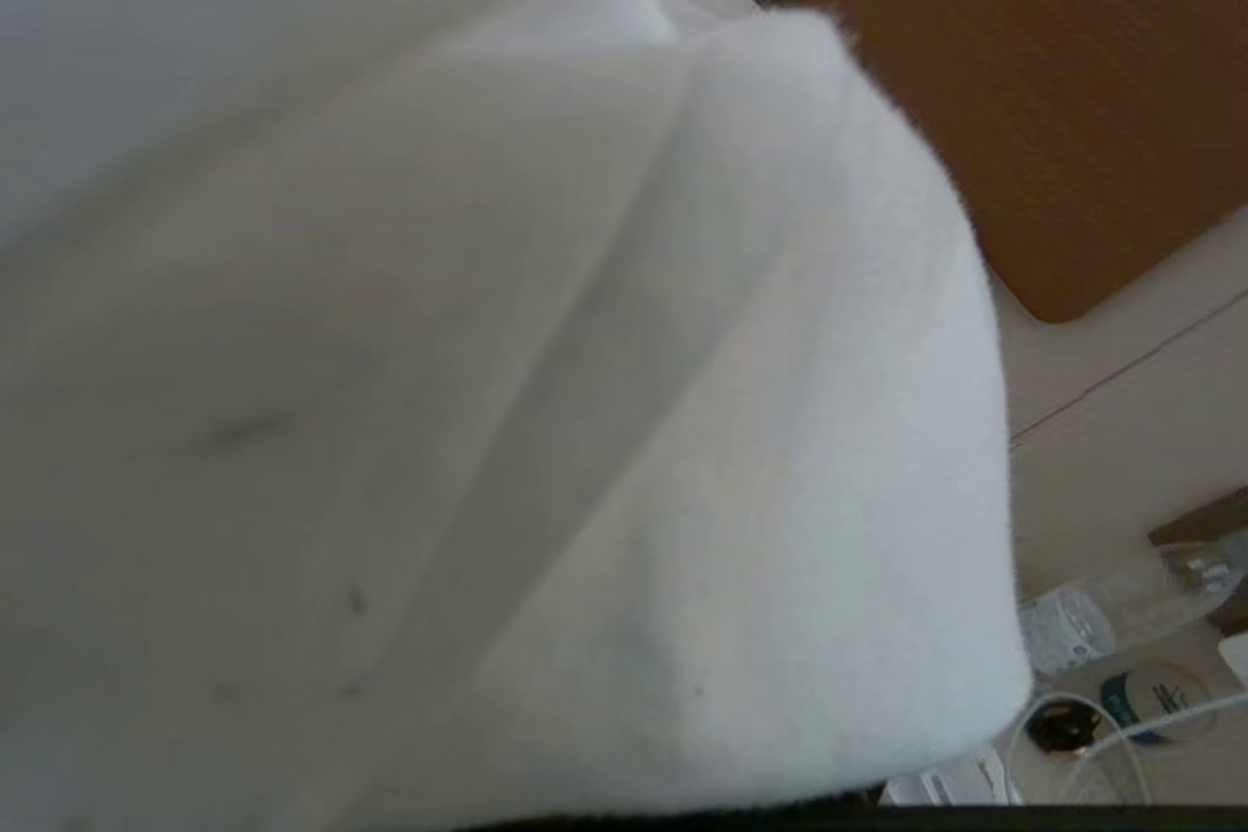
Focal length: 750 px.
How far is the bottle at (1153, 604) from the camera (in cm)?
69.0
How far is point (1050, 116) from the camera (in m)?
0.71
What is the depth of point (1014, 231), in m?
0.76
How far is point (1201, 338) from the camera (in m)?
0.69
